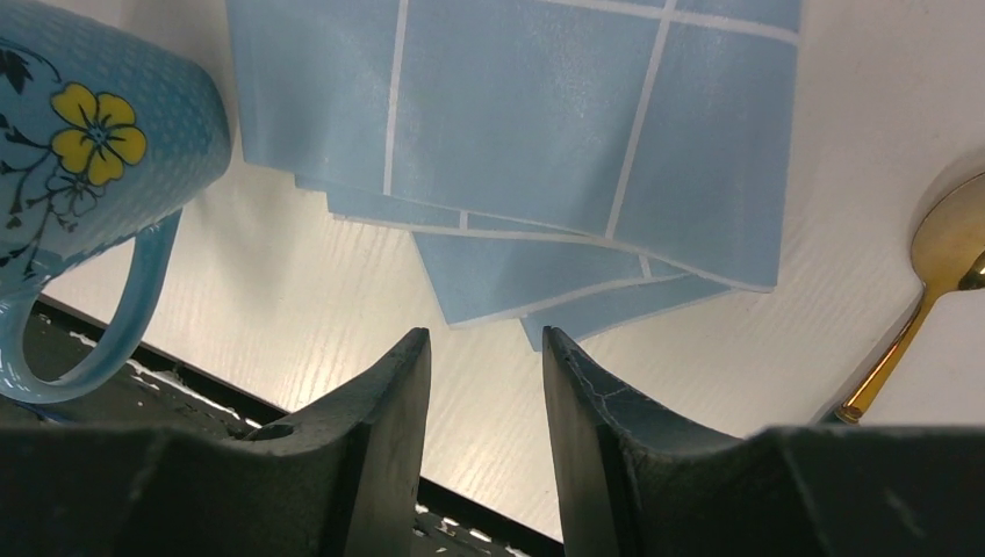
- forward distance from the jaw tips along the approach axis to the blue mug at x=93, y=129 (mm): 28
- lateral correction for the spoon at x=954, y=238 (mm): right by 147
- the blue mug at x=93, y=129 L/R of the fingertips: left
